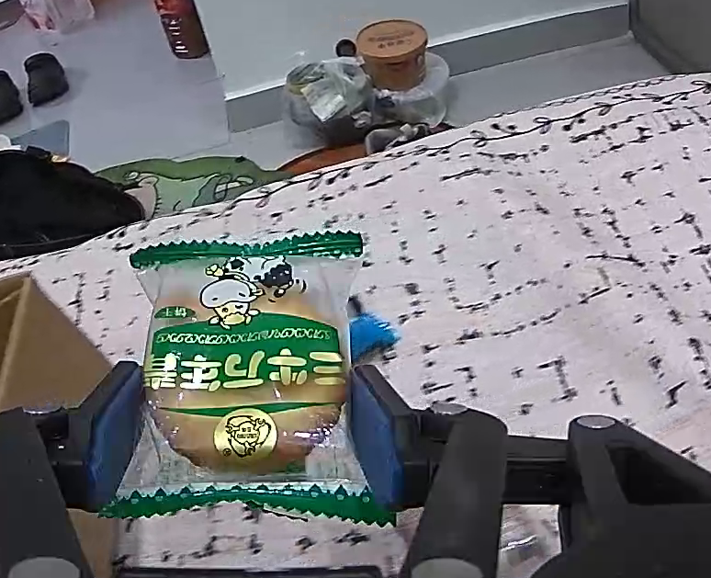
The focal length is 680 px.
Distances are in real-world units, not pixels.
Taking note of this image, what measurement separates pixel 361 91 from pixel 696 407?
107.4cm

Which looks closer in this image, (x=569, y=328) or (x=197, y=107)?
(x=569, y=328)

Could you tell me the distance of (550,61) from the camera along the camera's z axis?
1.38 meters

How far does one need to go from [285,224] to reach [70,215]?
78.3cm

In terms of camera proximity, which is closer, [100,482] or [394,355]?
[100,482]

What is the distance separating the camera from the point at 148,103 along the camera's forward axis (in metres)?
1.57

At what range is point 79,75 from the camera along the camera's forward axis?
1.79 meters

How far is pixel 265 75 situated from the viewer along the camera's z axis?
1.38 metres

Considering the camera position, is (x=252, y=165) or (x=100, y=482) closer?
(x=100, y=482)

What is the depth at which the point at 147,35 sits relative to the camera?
1.88 m

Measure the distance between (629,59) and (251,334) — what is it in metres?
1.42

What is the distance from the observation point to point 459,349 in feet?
1.04

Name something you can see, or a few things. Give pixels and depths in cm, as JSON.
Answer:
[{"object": "cake packet", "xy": [247, 379], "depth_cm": 13.6}]

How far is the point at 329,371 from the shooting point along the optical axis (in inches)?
5.50

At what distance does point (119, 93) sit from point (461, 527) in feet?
5.82

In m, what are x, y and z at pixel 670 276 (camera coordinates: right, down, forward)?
(0.157, -0.003, 0.315)

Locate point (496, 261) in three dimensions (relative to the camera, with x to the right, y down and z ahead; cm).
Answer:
(7.2, -1.3, 34.6)

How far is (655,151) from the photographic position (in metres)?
0.37
